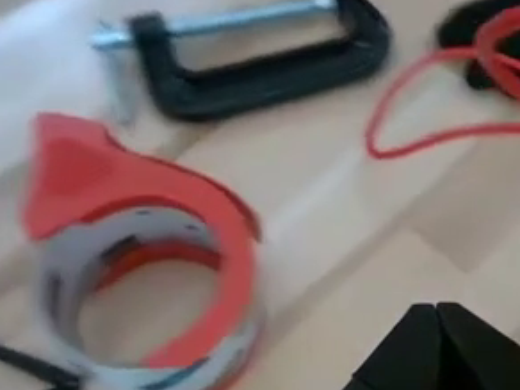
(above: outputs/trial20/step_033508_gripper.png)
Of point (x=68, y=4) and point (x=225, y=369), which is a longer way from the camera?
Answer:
point (x=68, y=4)
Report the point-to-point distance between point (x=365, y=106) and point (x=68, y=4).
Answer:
21.0 cm
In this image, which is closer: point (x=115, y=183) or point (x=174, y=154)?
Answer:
point (x=115, y=183)
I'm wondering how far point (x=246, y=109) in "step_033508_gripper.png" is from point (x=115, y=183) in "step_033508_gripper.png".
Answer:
11.6 cm
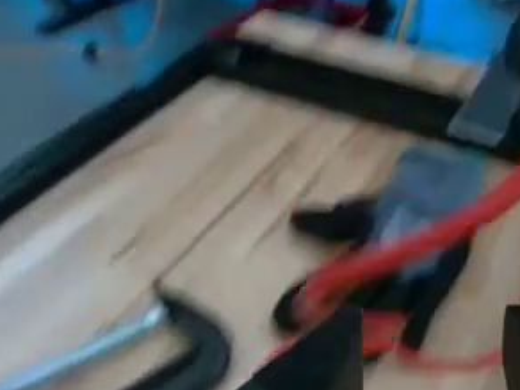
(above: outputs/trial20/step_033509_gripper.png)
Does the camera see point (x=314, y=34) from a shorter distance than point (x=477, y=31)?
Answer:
yes
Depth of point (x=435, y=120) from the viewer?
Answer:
54.7 cm
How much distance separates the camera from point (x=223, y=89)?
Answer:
64.4 cm
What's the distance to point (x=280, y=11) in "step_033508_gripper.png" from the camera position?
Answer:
38.1 cm
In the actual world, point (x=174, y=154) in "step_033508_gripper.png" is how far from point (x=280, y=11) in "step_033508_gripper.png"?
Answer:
12.1 cm
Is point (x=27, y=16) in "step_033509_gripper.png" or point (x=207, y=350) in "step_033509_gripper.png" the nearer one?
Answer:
point (x=207, y=350) in "step_033509_gripper.png"
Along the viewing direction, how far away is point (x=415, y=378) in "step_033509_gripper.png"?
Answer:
34.8 cm
